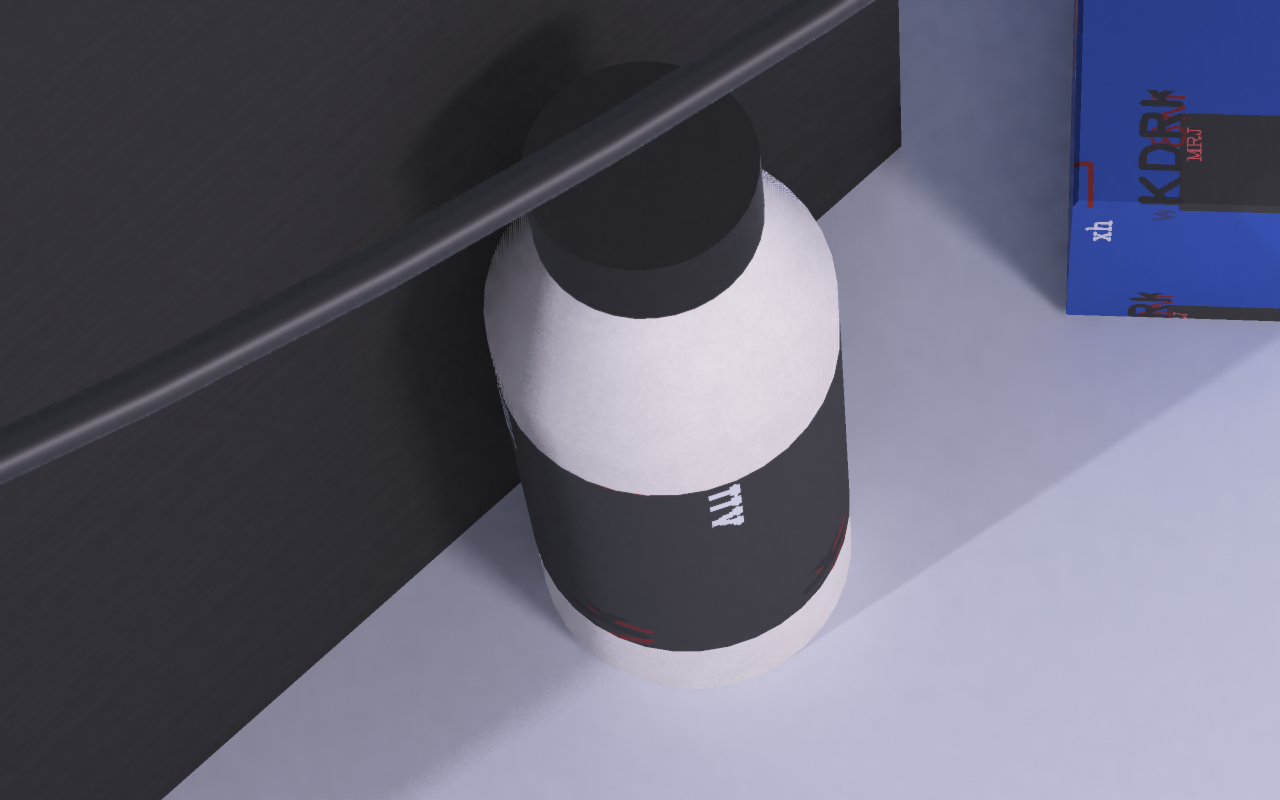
[request] which one closer to camera, point (166, 225) or point (963, 341)?
[reply] Point (166, 225).
[request] how far is it point (911, 684) to the bottle @ (675, 396)
[reply] 9.6 cm.
[request] I'm wondering how far point (166, 225) is from point (963, 341).
[reply] 17.3 cm.
